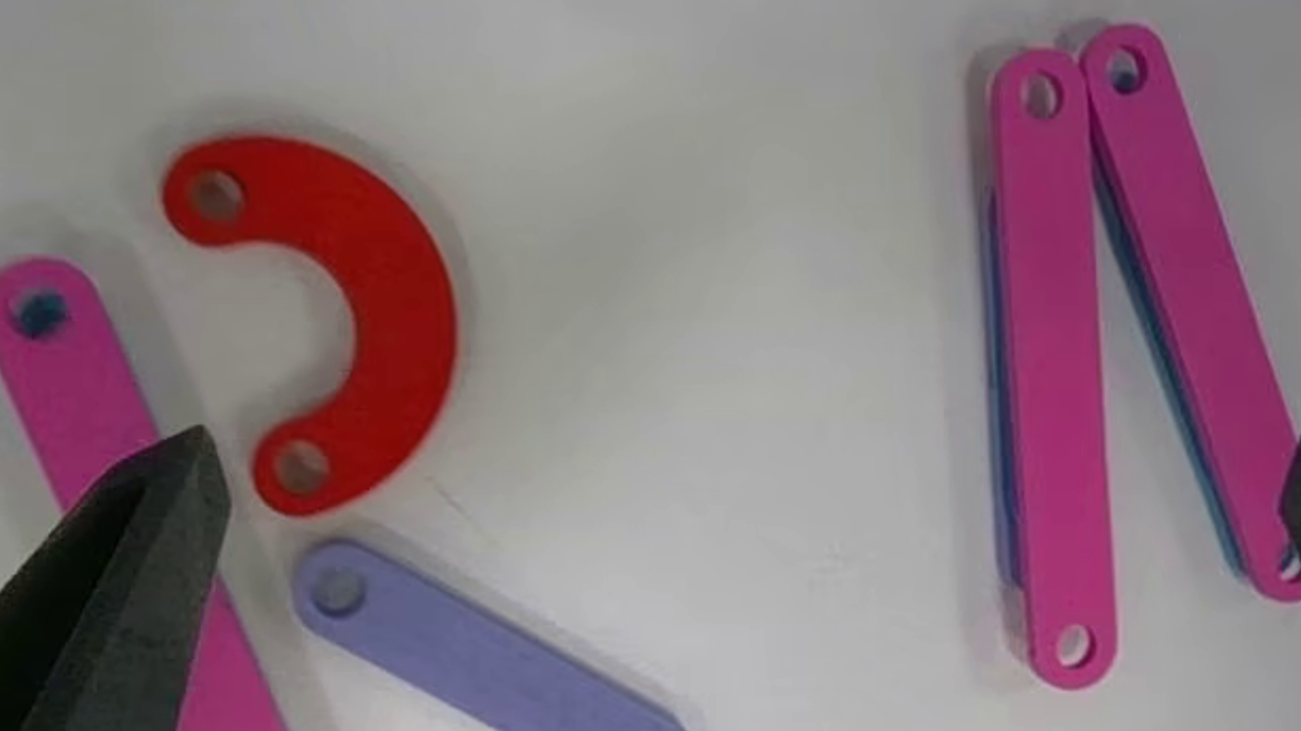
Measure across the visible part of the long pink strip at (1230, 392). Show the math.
True span ≈ 13.0 cm
Edges: (1108, 31), (1300, 599)
Span in the image = √((1300 - 1108)² + (599 - 31)²) = 600 px
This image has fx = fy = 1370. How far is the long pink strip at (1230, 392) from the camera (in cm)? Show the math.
Distance from the camera = focal length × true span / span in the image = 1370 × 13.0 / 600 = 29.7 cm
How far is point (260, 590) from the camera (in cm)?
25.4
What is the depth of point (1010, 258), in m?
0.271
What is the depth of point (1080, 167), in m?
0.272
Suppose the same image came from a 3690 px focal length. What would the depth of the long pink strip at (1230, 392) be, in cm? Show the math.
Distance from the camera = focal length × true span / span in the image = 3690 × 13.0 / 600 = 80.0 cm
